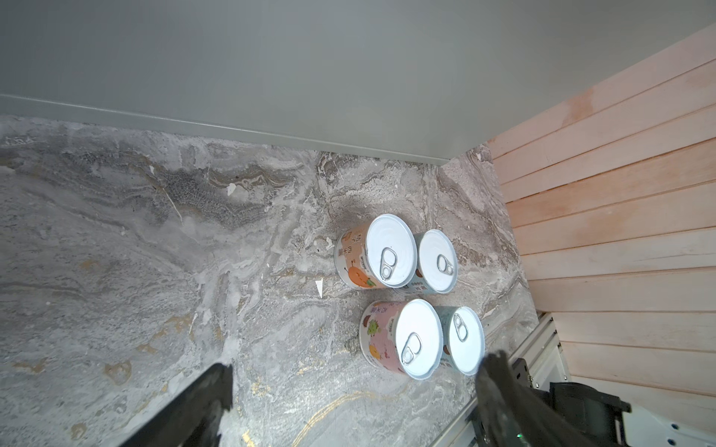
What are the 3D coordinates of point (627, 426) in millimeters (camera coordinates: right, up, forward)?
(335, -221, 302)

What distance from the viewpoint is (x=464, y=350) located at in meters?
0.309

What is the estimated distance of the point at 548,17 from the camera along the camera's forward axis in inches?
7.54

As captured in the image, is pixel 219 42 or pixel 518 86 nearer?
pixel 219 42

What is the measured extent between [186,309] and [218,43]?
185 mm

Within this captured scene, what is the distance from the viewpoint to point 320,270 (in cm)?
28.4

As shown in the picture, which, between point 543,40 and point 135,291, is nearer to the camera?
point 135,291

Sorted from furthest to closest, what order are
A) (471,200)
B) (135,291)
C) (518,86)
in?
(471,200), (518,86), (135,291)

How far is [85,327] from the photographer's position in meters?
0.172

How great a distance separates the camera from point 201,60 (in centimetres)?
16.5

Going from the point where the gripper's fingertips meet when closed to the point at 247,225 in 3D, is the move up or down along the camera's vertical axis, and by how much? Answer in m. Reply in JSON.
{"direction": "up", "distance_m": 0.056}

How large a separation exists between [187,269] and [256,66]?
16.0cm

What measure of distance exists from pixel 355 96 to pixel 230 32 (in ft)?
0.368

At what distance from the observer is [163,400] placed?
0.187 m

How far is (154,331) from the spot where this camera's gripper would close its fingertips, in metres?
0.180

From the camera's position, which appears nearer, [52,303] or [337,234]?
[52,303]

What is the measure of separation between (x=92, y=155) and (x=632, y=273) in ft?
2.834

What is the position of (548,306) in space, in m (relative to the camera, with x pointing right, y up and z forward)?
(0.504, -0.181, 0.639)

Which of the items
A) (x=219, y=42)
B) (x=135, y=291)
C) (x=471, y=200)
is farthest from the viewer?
(x=471, y=200)

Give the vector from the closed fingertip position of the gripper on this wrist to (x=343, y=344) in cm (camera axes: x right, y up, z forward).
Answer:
(-0.8, -6.9, 18.8)

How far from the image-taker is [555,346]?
60.9 cm

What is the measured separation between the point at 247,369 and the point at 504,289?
1.678ft

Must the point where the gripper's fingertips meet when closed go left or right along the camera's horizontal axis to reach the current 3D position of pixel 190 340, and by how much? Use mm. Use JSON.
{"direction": "left", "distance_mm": 129}

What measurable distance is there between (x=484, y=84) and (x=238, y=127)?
0.823ft

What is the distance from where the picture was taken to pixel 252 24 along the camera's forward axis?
0.491ft

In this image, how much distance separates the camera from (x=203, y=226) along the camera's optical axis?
226 millimetres

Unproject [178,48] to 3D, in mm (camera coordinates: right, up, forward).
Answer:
(-106, 105, 155)
